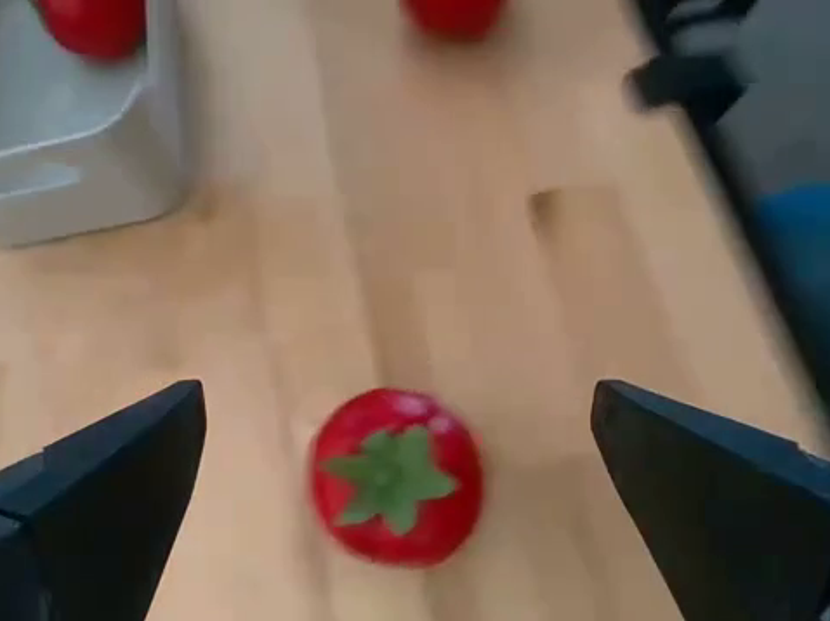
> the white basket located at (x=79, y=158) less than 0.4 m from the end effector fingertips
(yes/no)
yes
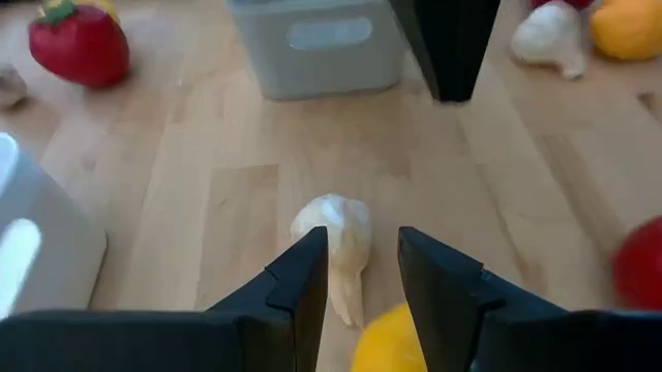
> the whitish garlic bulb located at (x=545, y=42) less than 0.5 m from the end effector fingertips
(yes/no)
yes
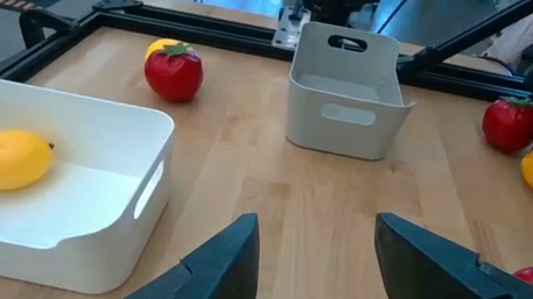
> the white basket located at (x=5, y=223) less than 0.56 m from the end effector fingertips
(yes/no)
yes
